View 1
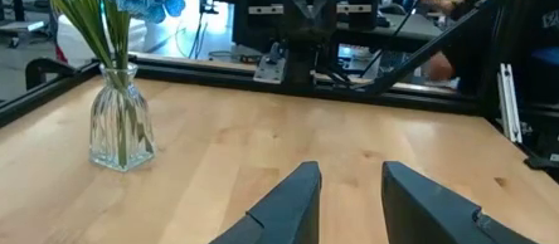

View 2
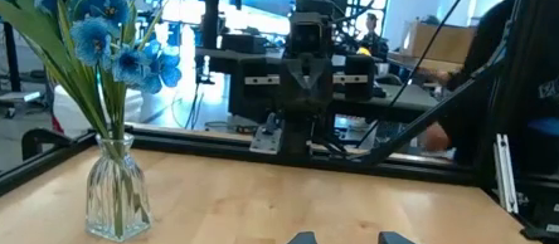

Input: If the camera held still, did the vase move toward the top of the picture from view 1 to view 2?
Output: no
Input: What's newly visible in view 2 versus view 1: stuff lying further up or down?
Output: up
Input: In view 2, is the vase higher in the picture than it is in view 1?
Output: no
